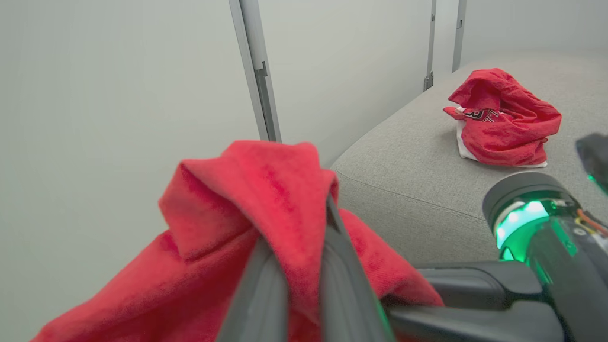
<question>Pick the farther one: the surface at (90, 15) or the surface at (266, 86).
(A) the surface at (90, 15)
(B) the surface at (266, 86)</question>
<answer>(B)</answer>
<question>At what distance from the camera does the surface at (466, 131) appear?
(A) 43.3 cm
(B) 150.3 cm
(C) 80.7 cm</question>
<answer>(A)</answer>
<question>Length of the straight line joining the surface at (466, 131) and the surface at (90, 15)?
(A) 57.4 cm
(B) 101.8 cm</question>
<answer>(A)</answer>
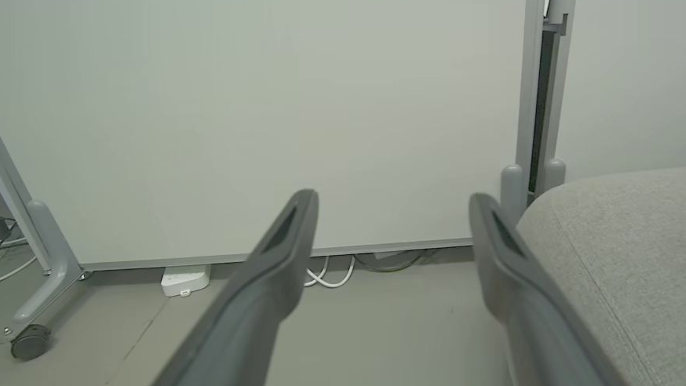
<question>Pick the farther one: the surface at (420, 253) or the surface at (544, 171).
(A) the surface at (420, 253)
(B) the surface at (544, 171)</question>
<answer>(A)</answer>
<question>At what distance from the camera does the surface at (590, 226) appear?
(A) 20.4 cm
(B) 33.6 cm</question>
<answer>(B)</answer>
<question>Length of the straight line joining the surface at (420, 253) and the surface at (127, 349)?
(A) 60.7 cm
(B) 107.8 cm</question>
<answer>(A)</answer>
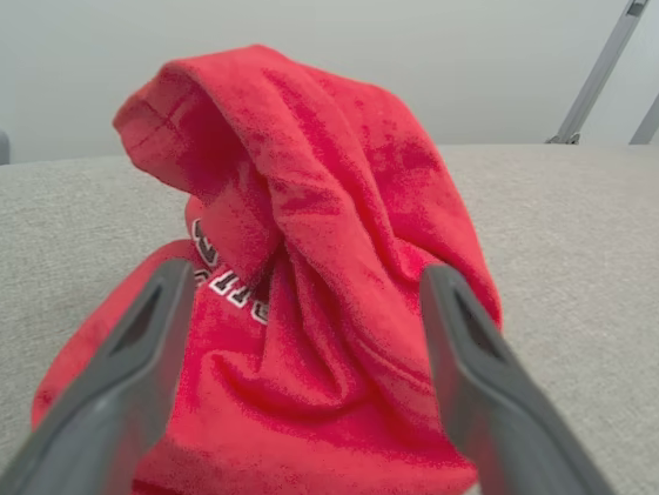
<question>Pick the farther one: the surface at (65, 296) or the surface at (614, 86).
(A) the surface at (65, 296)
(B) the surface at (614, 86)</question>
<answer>(B)</answer>
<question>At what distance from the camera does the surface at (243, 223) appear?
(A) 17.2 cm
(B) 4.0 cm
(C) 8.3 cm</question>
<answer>(A)</answer>
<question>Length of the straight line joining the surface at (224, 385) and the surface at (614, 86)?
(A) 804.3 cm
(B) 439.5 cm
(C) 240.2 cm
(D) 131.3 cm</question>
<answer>(D)</answer>
